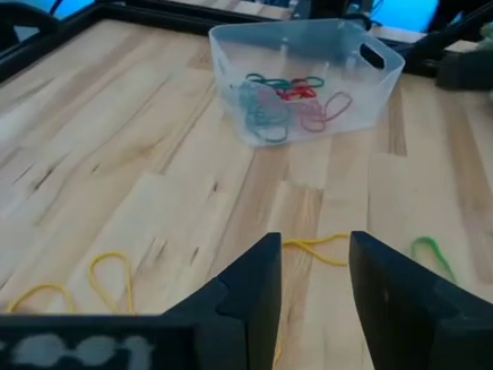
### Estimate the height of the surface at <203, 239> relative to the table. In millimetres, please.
0

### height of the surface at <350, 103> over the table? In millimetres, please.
42

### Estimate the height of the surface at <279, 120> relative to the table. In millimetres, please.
33

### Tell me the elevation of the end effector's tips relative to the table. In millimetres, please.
163

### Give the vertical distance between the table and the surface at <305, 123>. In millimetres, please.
25

